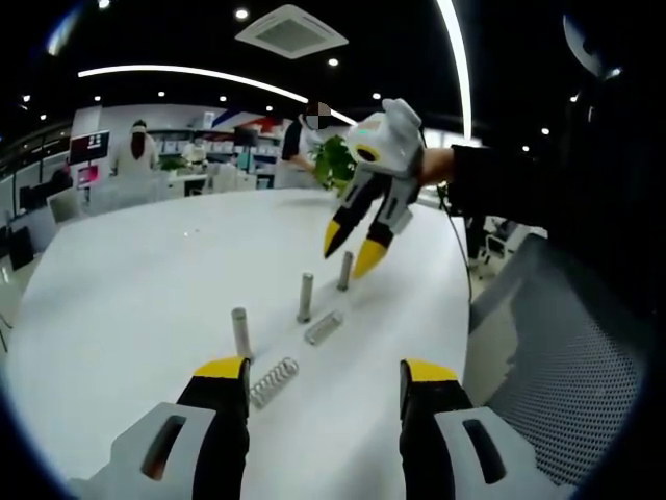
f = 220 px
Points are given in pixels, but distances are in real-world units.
Measure the spot at pixel <351, 121> to the spot at pixel <154, 214>, straight line. Answer: 520.1 cm
Is the spot at pixel <428, 343> or the spot at pixel <348, 122> the nearer one? Answer: The spot at pixel <428, 343> is closer.
What's the range from the camera to the spot at pixel <351, 121>? Answer: I'd estimate 458.9 cm.
Could you estimate how far the spot at pixel <154, 214> is from the camera? Answer: Looks like 59.8 cm.
